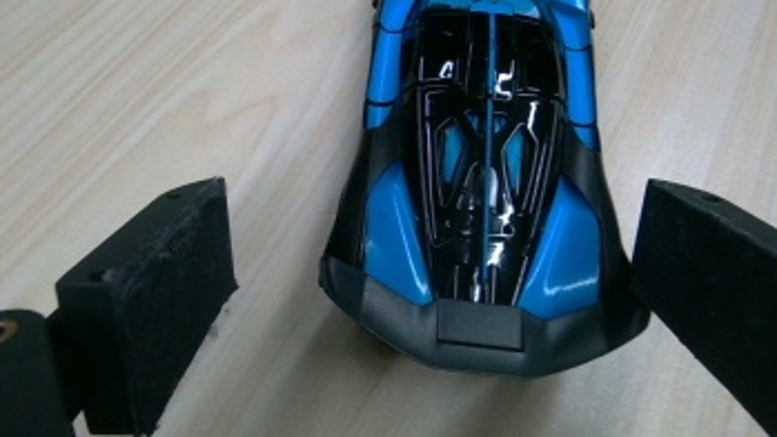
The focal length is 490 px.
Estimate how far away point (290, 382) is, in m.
0.121
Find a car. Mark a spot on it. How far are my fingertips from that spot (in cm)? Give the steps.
Where the fingertips would meet: at (430, 201), depth ≈ 11.4 cm
Car: at (477, 264), depth ≈ 10.4 cm
Ahead = object depth - fingertip depth = 10.4 - 11.4 = -1.0 cm
Right of the fingertips ≈ 0.9 cm
Down from the fingertips ≈ 1.3 cm
Total distance = √(ahead² + right² + down²) = √((-1.0)² + 0.9² + 1.3²) = 1.9 cm
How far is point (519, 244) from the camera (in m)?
0.106
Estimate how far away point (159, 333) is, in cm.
6.8
